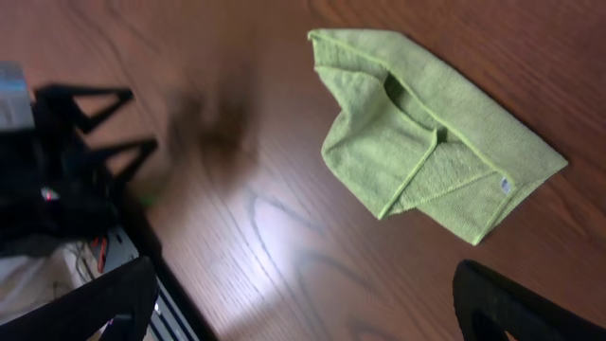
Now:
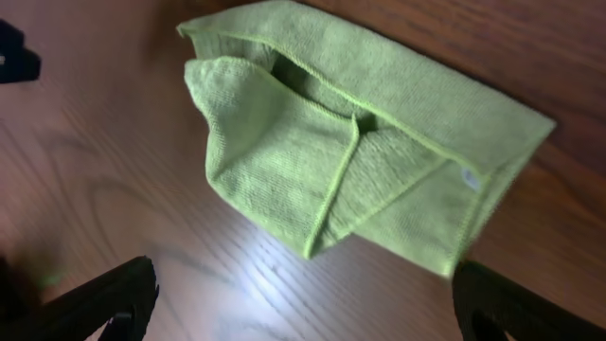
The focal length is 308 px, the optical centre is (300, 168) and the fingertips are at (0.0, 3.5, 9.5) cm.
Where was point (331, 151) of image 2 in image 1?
[414, 150]
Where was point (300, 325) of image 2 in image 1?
[361, 263]
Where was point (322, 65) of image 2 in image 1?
[419, 90]
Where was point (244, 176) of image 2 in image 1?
[346, 155]
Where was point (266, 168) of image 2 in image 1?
[363, 152]
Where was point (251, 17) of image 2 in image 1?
[372, 41]
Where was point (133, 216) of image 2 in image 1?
[238, 167]
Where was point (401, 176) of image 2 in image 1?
[460, 176]
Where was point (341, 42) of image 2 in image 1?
[436, 75]
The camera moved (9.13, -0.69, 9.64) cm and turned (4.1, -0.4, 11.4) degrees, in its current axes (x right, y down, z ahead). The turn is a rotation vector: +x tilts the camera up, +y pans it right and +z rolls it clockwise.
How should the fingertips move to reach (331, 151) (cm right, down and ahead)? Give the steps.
Match in image 1: (414, 150)
Lens distortion: small
With the camera's turn undone = (414, 150) rotated by (-4.1, 0.4, -11.4) degrees = (412, 150)
Disparity in x = 412 - 331 = 81 px
Pixels from centre = 412 - 300 = 112 px
Depth = (focal length * move right - pixels from centre * move ahead) / disparity = (308 * 9.13 - 112 * 9.64) / 81 = (2812.04 - 1079.68) / 81 = 1732.36 / 81 = 21.4 cm
Right of the camera = (x - centre x) * depth / focal length = (331 - 300) * 21.4 / 308 = 2.2 cm
Down from the camera = (y - centre y) * depth / focal length = (151 - 168) * 21.4 / 308 = -1.2 cm
Offset = (right, down, depth) - fingertips = (2.2, -1.2, 21.4) - (0.0, 3.5, 9.5) = (2.2, -4.7, 11.9) cm
Between the fingers? no
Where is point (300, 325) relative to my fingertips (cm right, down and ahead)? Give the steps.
Match in image 1: (361, 263)
Lens distortion: small
With the camera's turn undone = (361, 263) rotated by (-4.1, 0.4, -11.4) degrees = (385, 273)
Disparity in x = 385 - 300 = 85 px
Pixels from centre = 385 - 300 = 85 px
Depth = (focal length * move right - pixels from centre * move ahead) / disparity = (308 * 9.13 - 85 * 9.64) / 85 = (2812.04 - 819.4) / 85 = 1992.64 / 85 = 23.4 cm
Right of the camera = (x - centre x) * depth / focal length = (300 - 300) * 23.4 / 308 = 0.0 cm
Down from the camera = (y - centre y) * depth / focal length = (325 - 168) * 23.4 / 308 = 11.9 cm
Offset = (right, down, depth) - fingertips = (0.0, 11.9, 23.4) - (0.0, 3.5, 9.5) = (0.0, 8.4, 13.9) cm
Between the fingers? no
